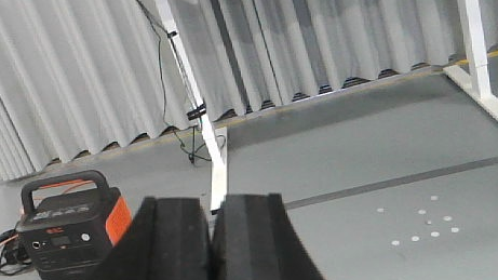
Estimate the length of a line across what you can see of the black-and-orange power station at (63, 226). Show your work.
Physical size ≈ 33.5 cm
Endpoints: (25, 249), (120, 194)
Size in pixels = √((120 - 25)² + (249 - 194)²) = 110 px
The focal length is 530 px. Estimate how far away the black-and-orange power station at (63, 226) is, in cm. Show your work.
Distance = focal length · physical size / size in pixels = 530 · 33.5 / 110 = 161.4 cm
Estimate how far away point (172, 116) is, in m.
2.557
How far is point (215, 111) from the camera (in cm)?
255.8
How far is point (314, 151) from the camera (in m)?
2.062
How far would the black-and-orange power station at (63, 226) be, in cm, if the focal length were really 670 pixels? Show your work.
Distance = focal length · physical size / size in pixels = 670 · 33.5 / 110 = 204.0 cm
